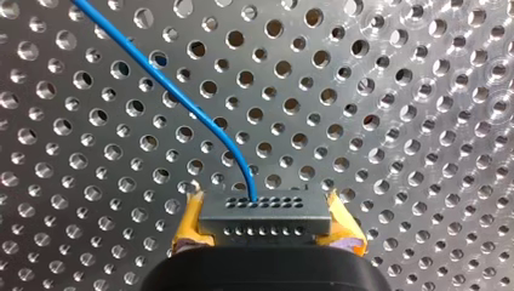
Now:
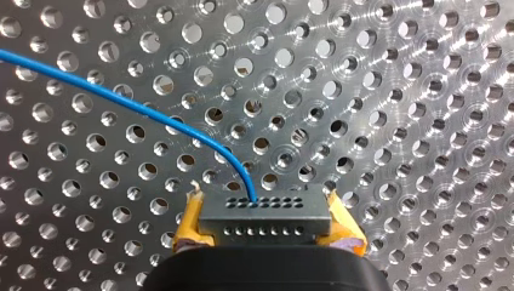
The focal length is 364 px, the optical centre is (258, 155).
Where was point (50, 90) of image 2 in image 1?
out of view
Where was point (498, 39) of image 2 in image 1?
out of view
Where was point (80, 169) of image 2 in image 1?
[205, 28]
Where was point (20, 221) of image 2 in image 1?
[142, 88]
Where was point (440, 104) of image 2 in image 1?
out of view
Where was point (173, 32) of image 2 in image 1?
out of view
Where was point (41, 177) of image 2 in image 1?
[166, 38]
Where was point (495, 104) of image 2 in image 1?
out of view
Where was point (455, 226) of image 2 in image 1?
out of view
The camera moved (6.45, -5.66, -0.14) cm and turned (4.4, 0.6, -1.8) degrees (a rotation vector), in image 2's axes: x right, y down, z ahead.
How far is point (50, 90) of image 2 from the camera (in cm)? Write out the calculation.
Match in image 1: out of view, so can't triangulate
Estimated depth ~ 17.6 cm
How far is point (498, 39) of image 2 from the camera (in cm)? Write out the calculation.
Match in image 1: out of view, so can't triangulate
Estimated depth ~ 17.8 cm
